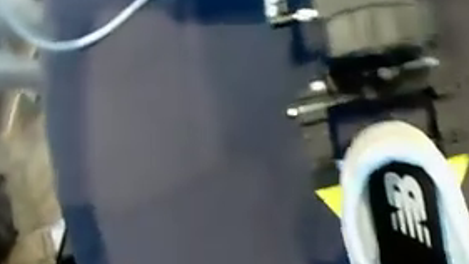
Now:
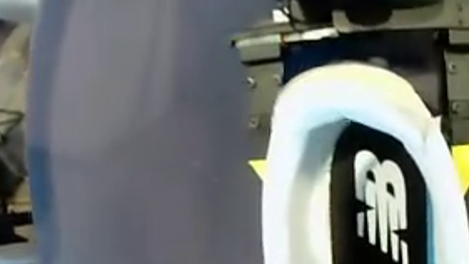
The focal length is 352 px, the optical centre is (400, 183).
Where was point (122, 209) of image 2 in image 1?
[186, 249]
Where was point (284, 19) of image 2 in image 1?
[322, 89]
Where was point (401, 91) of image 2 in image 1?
[428, 138]
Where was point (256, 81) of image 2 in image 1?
[310, 136]
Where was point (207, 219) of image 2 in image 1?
[271, 241]
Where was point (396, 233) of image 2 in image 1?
[419, 223]
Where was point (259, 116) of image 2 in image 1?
[317, 160]
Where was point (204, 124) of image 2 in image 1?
[255, 169]
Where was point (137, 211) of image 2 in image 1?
[202, 247]
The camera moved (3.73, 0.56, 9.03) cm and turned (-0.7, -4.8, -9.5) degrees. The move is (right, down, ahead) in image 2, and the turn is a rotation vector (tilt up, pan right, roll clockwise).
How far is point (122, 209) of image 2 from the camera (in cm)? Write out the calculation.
Same point in image 1: (186, 249)
Lens distortion: too large to triangulate
Depth ≈ 22.3 cm
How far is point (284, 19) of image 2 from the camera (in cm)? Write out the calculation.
Same point in image 1: (322, 89)
Lens distortion: too large to triangulate
Depth ≈ 15.9 cm
